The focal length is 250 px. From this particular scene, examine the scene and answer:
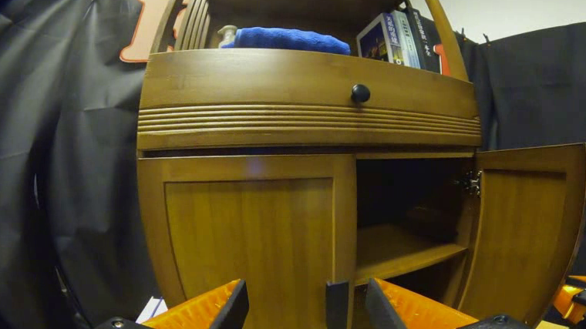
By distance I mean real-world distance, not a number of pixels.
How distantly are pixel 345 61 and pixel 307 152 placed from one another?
0.501 ft

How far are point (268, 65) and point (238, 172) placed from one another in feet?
0.496

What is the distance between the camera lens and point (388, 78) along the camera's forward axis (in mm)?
313

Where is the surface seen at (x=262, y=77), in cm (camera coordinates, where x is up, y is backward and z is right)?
(11.8, -27.7, -3.7)

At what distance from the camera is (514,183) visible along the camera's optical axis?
0.870 feet

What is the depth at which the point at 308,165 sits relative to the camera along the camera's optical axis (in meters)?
0.287

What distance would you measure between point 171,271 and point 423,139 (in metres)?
0.391

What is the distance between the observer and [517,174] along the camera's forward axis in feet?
0.848

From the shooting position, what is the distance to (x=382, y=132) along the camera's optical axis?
0.997 feet

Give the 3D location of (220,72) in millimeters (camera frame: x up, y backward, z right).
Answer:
(124, -267, -87)

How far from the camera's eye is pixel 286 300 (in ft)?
0.937

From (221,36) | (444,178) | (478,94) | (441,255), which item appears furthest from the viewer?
(478,94)

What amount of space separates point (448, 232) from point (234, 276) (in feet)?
1.346

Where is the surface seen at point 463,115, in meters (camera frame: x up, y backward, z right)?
(0.098, -0.338, 0.287)

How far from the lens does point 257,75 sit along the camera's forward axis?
27.6 cm

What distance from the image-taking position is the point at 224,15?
62.4 cm

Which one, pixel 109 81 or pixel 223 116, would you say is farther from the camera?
pixel 109 81

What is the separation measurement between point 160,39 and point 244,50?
131 millimetres

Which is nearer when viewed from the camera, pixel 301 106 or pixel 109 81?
pixel 301 106

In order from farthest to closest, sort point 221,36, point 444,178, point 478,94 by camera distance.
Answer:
point 478,94 > point 221,36 > point 444,178

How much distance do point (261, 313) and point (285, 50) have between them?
39.9 centimetres

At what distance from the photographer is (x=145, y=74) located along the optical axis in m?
0.247

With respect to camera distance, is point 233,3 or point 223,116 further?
point 233,3
